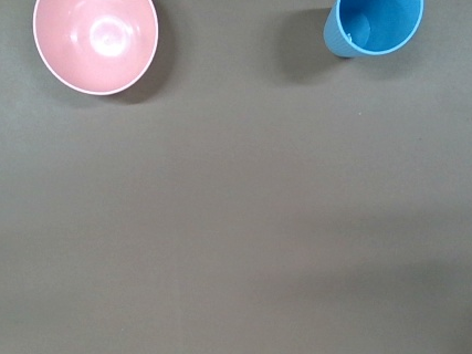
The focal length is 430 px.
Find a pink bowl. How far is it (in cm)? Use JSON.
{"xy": [95, 22], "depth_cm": 50.0}
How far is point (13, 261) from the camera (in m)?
0.581
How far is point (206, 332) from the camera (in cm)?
60.3
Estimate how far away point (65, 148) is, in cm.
54.6
